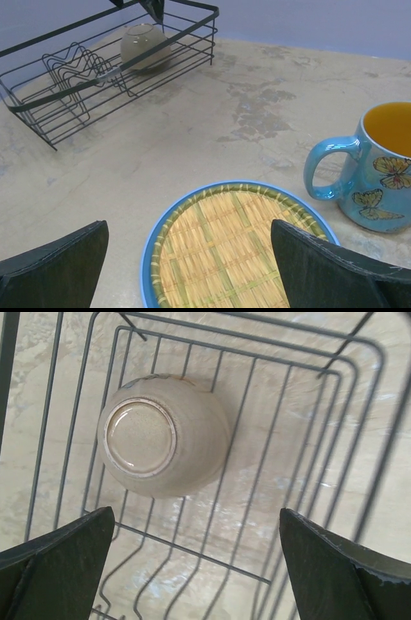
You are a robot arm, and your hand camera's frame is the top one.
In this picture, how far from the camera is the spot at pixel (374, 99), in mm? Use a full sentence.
In this image, the depth of the spot at pixel (374, 99) is roughly 470 mm.
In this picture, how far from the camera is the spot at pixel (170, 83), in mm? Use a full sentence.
In this image, the depth of the spot at pixel (170, 83) is roughly 582 mm.
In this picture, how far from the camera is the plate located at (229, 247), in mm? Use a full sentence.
In this image, the depth of the plate located at (229, 247) is roughly 299 mm.
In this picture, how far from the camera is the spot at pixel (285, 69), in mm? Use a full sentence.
In this image, the depth of the spot at pixel (285, 69) is roughly 565 mm.
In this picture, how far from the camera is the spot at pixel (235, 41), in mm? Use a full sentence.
In this image, the depth of the spot at pixel (235, 41) is roughly 682 mm.
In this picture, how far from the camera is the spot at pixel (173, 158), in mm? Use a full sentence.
In this image, the depth of the spot at pixel (173, 158) is roughly 424 mm.
